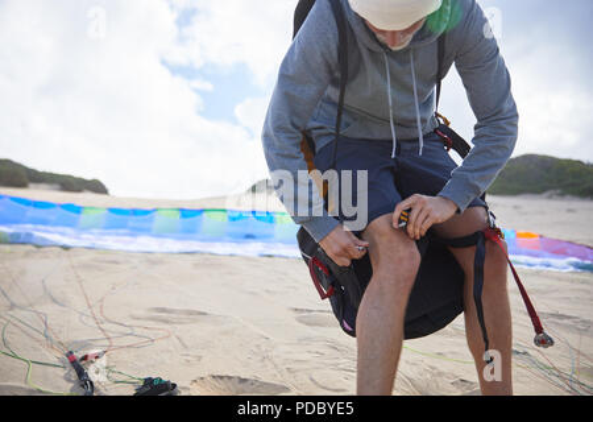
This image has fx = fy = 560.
Camera-to-black shorts range? Answer in m. No need to be exact.
Answer:
Approx. 1.5m
Depth estimate for the red webbing strap at pixel (x=519, y=284), please. Answer in m. No need to be exact.
Answer:
Approx. 1.5m
Which is nearer in depth, the hood drawstring at pixel (x=415, y=102) or the spot at (x=393, y=310)?
Answer:
The spot at (x=393, y=310)
I want to know how far the spot at (x=492, y=255) is from the camera. Answer in m. No need to be exact.
Answer:
Approx. 1.4m
The spot at (x=353, y=46) closer than 0.76m to the lens? Reply YES or NO.
Answer:
NO
Find the real distance, not the image one, between the black shorts at pixel (x=390, y=170) and the spot at (x=353, y=46). Answer in m. No need to be exact.
Answer:
Approx. 0.3m
What's the depth to the spot at (x=388, y=240)? Answer in m. No need to be exact.
Answer:
Approx. 1.3m
